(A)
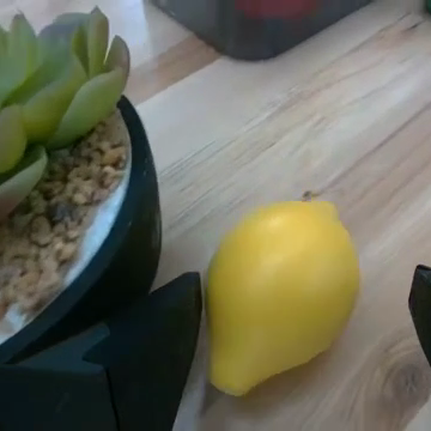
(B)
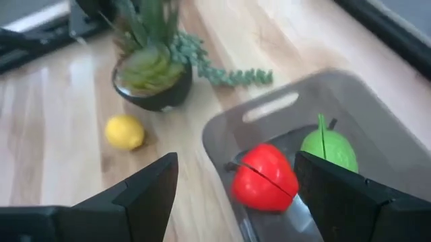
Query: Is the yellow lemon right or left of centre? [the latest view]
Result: left
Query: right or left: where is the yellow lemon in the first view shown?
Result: right
